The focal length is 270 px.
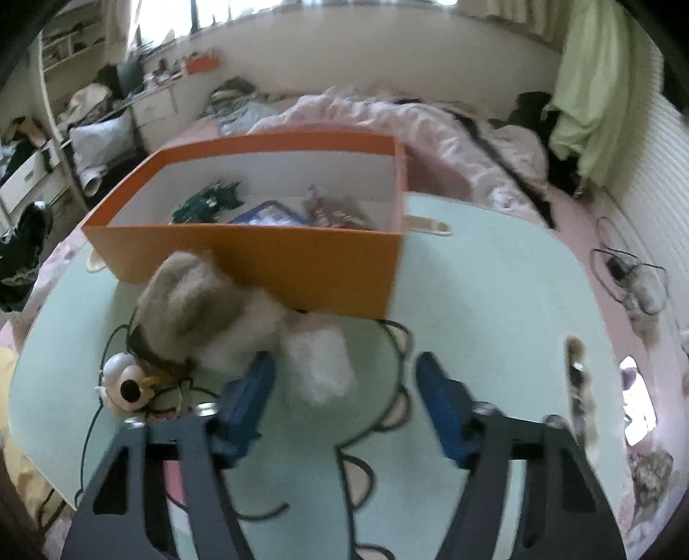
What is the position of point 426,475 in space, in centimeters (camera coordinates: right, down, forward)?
(4.1, 8.9, 9.9)

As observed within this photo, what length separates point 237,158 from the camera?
203mm

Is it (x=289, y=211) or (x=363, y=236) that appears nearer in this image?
(x=363, y=236)

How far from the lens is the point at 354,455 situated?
0.107 m

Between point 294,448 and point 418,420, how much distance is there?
0.062 metres

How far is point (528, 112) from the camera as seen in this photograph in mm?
704

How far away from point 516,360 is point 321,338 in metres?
0.120

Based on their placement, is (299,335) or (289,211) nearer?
(299,335)

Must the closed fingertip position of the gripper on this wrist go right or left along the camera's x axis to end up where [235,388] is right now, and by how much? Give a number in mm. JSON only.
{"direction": "left", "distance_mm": 38}

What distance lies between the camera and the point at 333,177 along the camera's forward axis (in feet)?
0.680

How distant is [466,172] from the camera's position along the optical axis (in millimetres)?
408

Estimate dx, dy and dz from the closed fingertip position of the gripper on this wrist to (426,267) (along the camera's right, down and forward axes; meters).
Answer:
(0.059, -0.051, 0.052)

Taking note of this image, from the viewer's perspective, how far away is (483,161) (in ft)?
1.476

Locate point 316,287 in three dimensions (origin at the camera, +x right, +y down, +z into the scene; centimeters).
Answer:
(-1.3, -0.1, 13.6)

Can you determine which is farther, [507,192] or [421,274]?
[507,192]

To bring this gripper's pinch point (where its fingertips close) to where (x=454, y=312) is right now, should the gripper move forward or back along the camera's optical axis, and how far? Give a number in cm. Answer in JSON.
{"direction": "forward", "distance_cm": 2.8}

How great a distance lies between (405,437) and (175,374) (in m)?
0.125

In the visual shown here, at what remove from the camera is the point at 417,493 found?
9.3 centimetres

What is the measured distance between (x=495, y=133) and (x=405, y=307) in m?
0.910

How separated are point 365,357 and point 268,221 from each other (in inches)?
4.46

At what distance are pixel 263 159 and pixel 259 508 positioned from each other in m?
0.244

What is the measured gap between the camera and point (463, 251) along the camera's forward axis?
0.192 meters

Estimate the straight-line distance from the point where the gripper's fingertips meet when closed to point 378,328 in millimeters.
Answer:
33

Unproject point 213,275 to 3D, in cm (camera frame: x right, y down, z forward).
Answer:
(-5.5, -0.6, 10.5)

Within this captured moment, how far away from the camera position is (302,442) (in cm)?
11.1

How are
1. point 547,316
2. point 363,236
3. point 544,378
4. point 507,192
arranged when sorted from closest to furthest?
point 363,236 → point 544,378 → point 547,316 → point 507,192

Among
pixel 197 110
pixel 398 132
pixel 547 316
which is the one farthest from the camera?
pixel 197 110
